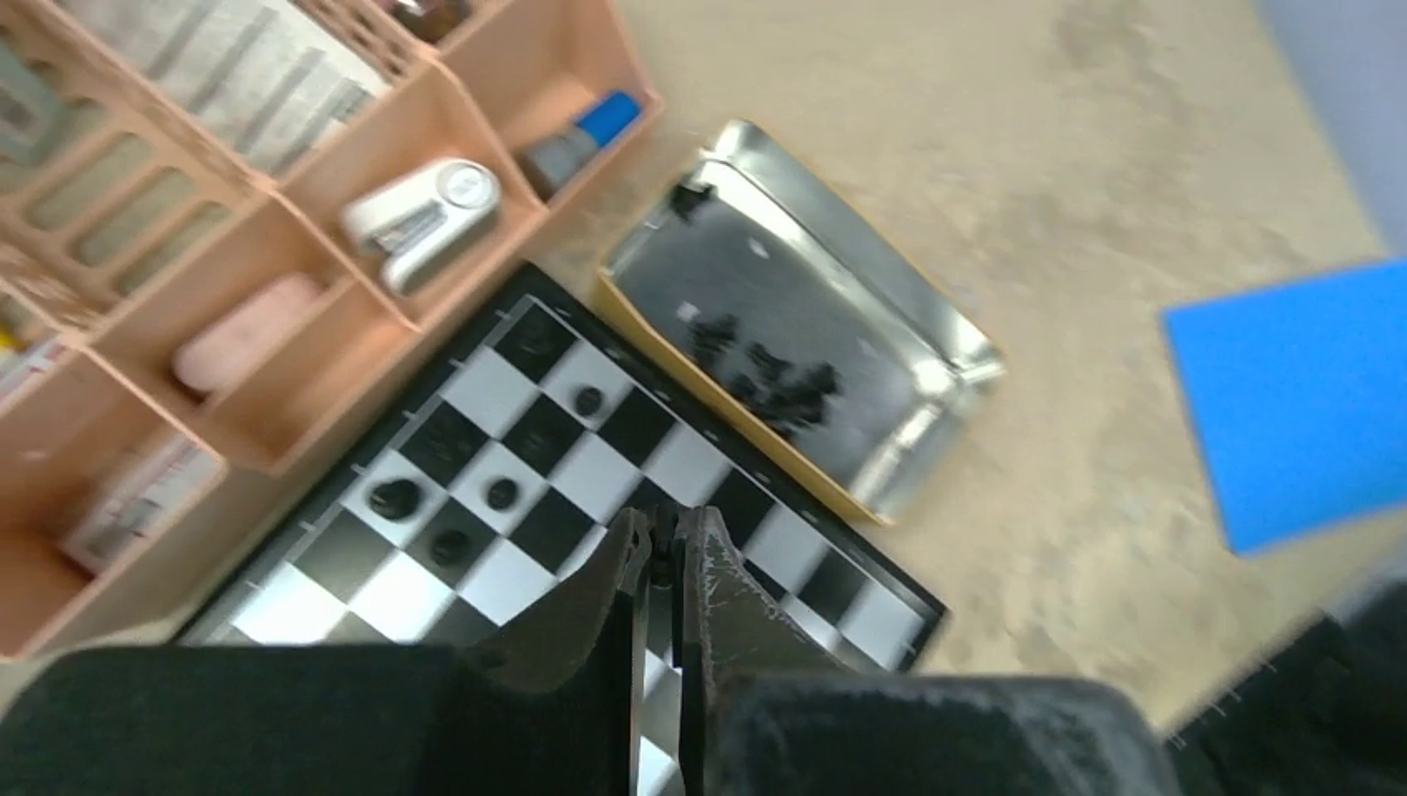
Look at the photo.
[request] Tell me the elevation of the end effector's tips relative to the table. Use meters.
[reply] 0.213m
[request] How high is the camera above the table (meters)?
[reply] 0.361m
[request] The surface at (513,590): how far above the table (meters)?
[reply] 0.017m
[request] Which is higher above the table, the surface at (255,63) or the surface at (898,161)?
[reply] the surface at (255,63)
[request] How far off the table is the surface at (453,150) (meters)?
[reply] 0.042m
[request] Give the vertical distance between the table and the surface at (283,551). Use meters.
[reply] 0.017m
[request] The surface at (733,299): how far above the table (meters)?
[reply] 0.000m
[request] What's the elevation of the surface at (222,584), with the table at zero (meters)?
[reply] 0.016m
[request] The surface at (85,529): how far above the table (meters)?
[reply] 0.018m
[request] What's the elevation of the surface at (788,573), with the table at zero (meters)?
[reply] 0.016m
